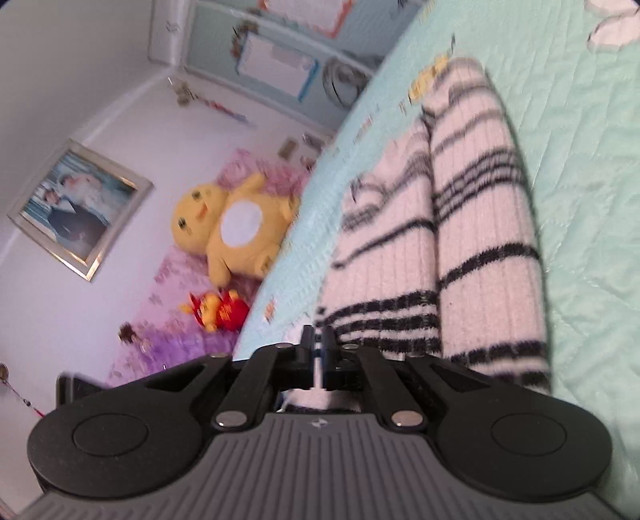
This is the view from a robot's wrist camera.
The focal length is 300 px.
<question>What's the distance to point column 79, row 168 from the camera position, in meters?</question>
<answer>Depth: 1.432 m.</answer>
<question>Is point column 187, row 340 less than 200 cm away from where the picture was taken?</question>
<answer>Yes.</answer>
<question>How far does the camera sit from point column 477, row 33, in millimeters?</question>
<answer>Point column 477, row 33 sits about 231 mm away.</answer>
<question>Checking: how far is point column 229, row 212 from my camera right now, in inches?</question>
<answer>Roughly 52.5 in.</answer>
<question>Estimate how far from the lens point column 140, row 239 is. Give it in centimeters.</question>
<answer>Approximately 150.4 cm.</answer>
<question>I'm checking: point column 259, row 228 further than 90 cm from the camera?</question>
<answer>Yes.</answer>
